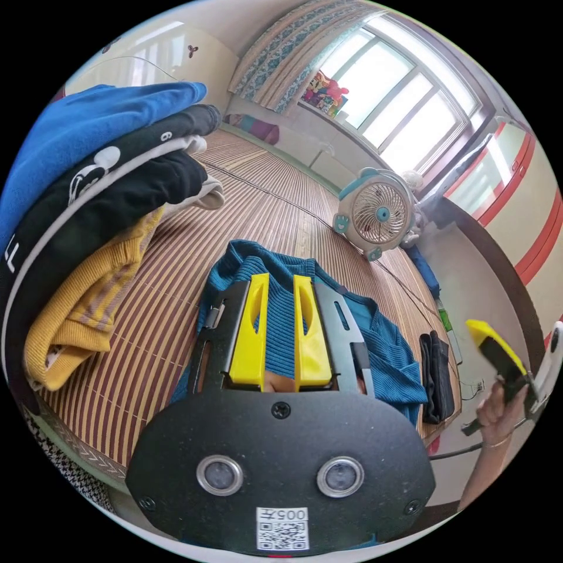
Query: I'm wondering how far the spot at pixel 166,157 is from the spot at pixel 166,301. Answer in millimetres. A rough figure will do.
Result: 163 mm.
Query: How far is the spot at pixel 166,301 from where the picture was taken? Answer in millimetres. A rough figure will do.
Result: 178 mm.
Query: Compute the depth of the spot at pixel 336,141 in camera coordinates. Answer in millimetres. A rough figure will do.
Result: 1037 mm.
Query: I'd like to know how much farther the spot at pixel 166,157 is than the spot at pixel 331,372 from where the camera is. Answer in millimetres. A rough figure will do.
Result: 38 mm.
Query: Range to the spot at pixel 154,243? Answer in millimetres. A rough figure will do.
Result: 208 mm.
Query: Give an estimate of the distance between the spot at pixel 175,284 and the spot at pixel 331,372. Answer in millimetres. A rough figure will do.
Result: 215 mm.
